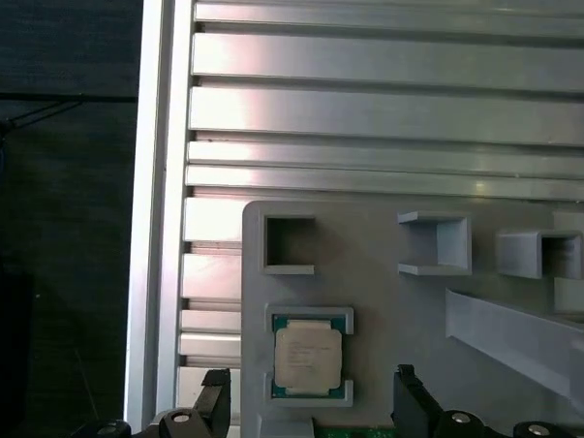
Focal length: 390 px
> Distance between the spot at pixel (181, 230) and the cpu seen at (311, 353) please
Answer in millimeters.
Around 123 millimeters.
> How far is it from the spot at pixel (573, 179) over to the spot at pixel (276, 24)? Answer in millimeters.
Roughly 243 millimeters in a straight line.
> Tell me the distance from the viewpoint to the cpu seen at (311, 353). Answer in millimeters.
246 millimeters from the camera.
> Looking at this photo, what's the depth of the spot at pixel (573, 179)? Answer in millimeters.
278 millimeters.
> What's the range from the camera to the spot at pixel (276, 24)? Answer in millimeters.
Maybe 282 millimeters.
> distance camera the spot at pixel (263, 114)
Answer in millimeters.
Its depth is about 277 millimeters.
